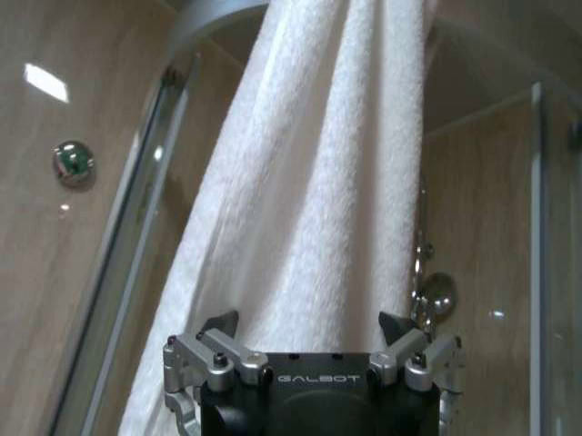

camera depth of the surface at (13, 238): 60.3 cm
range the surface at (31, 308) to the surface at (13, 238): 11.4 cm
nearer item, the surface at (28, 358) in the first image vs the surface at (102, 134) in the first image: the surface at (28, 358) in the first image
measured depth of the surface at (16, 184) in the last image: 61.0 cm
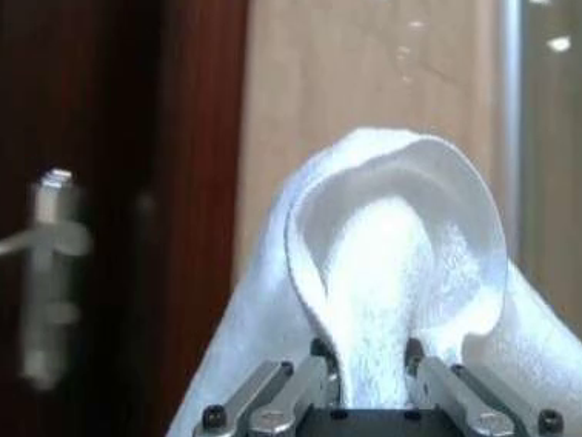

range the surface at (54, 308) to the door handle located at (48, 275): 2.2 cm
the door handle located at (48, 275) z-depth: 46.3 cm
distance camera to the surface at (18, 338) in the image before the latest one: 59.1 cm
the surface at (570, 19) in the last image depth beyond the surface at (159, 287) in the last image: 25.5 cm
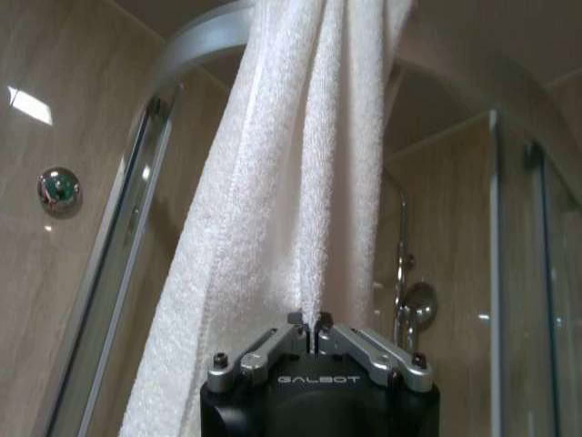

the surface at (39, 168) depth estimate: 71.5 cm
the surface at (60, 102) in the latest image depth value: 75.4 cm
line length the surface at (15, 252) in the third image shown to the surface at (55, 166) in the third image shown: 17.2 cm
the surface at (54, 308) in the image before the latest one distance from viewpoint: 46.6 cm
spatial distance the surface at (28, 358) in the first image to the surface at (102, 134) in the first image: 38.7 cm
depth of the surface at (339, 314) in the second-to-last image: 18.3 cm
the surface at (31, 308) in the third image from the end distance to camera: 60.6 cm
